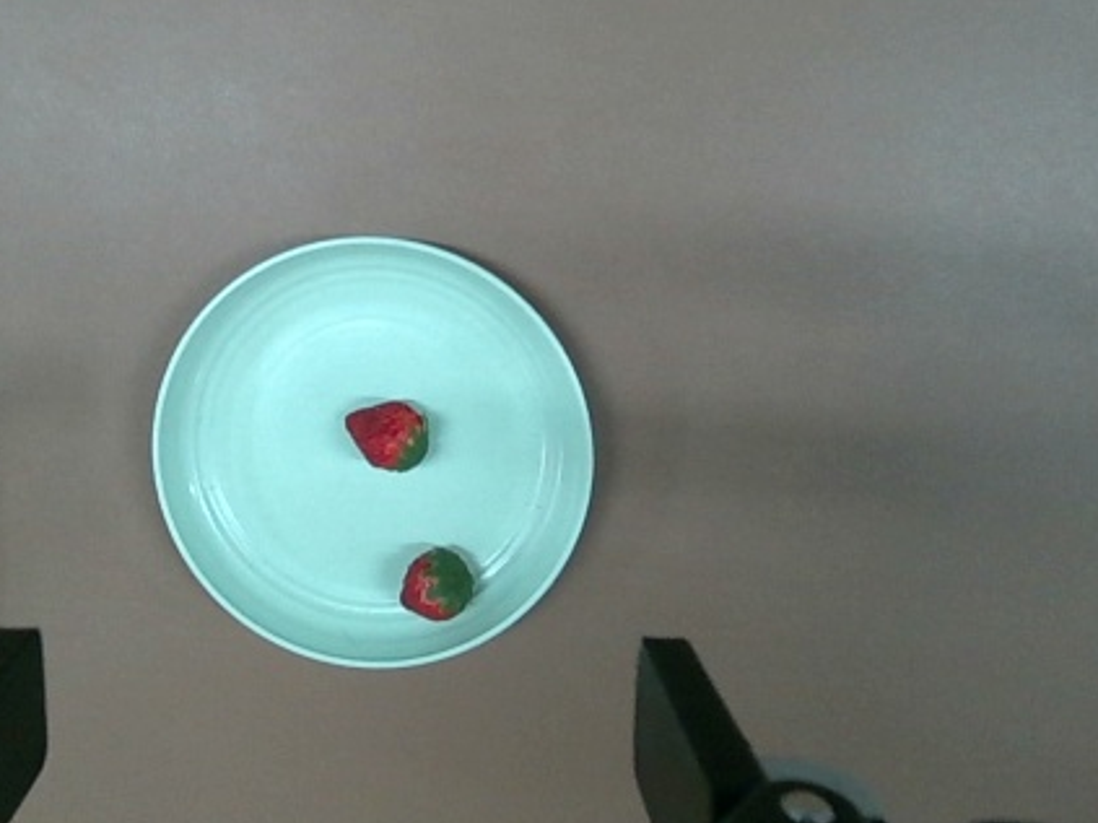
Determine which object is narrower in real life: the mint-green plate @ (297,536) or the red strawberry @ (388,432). red strawberry
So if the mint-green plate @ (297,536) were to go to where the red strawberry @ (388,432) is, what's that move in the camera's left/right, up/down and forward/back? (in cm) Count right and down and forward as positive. [4.4, -5.4, -3.7]
